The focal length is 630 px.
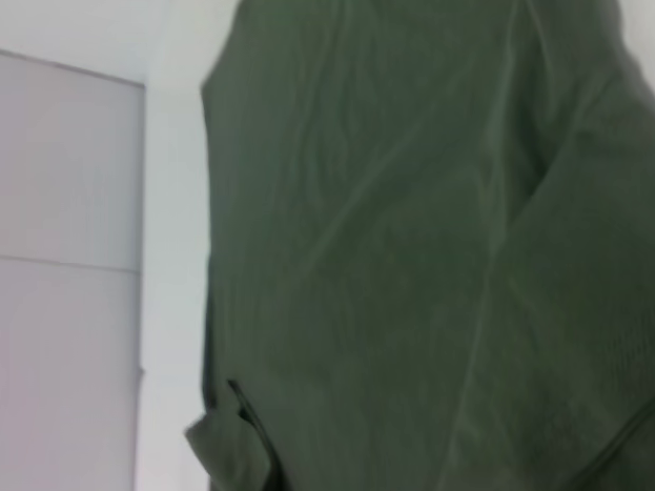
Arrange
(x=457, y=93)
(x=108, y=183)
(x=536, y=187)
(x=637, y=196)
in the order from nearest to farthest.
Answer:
(x=637, y=196) → (x=536, y=187) → (x=457, y=93) → (x=108, y=183)

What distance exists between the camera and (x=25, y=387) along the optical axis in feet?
2.909

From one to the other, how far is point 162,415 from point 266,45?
1.535ft

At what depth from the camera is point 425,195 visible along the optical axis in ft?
1.102

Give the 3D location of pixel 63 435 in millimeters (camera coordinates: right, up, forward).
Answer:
(-359, -259, 880)

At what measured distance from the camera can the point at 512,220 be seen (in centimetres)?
26.9

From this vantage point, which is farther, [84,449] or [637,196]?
[84,449]

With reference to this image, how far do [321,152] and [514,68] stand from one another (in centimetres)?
20.9

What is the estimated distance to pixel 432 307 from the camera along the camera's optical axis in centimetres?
31.6

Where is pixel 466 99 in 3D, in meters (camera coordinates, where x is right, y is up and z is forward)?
(0.069, 0.072, 0.316)

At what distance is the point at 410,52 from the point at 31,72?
3.112 feet

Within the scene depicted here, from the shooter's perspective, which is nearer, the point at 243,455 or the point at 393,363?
the point at 393,363

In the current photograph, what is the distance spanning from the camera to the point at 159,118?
3.511 feet

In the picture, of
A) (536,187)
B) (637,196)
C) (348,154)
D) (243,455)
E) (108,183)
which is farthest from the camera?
(108,183)

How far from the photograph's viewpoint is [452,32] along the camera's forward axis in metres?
0.335

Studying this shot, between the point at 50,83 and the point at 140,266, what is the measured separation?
36.9 centimetres

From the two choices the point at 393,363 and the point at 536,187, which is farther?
the point at 393,363

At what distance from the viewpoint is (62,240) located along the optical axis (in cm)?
101.0

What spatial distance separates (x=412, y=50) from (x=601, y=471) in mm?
248

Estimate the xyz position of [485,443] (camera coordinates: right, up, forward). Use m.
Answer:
(0.066, -0.083, 0.267)

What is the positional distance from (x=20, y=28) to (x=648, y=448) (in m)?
1.143

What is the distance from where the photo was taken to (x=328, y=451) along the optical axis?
15.52 inches

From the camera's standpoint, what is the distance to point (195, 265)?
2.470 feet
